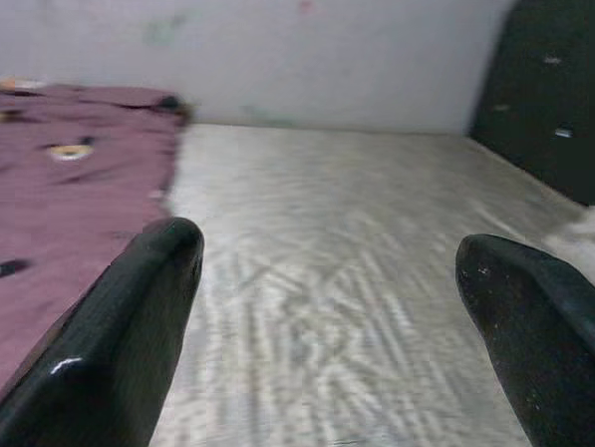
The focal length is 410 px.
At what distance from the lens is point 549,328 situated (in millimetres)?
67

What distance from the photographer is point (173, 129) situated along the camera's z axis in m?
1.17

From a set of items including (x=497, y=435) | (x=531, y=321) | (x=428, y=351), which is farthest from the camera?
(x=428, y=351)

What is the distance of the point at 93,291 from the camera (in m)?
0.07

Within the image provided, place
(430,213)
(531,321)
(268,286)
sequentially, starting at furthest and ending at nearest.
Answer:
(430,213), (268,286), (531,321)

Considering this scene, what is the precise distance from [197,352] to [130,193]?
432 mm

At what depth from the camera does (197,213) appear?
0.86 metres

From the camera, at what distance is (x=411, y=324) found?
645 millimetres

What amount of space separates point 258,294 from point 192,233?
0.58m

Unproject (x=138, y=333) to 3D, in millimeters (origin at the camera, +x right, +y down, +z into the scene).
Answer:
(-26, 18, 67)

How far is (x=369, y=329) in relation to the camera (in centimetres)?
62.3

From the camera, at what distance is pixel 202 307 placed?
62.1cm

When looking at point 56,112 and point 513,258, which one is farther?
point 56,112

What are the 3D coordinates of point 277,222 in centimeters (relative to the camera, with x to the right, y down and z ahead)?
(-4.3, -0.3, 86.9)

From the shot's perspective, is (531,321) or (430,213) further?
(430,213)

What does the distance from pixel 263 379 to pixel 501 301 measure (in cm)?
48.8

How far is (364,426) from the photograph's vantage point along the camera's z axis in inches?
19.09

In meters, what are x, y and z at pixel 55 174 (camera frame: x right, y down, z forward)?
(-0.519, -0.106, 0.873)

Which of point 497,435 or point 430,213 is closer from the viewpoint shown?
point 497,435

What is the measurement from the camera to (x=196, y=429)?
459mm

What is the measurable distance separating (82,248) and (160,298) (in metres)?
0.69

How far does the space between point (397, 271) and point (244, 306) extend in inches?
11.86

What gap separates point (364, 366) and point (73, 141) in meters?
0.89
